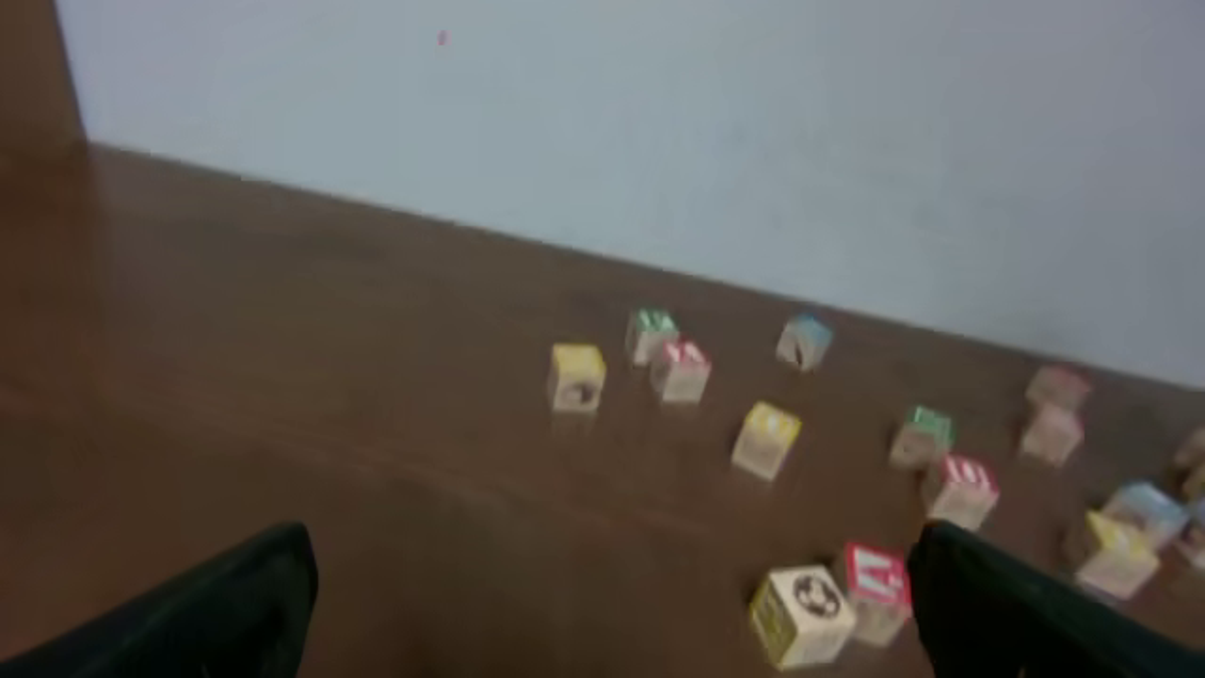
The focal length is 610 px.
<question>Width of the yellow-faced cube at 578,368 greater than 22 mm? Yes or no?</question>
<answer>yes</answer>
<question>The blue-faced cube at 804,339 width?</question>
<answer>about 38 mm</answer>
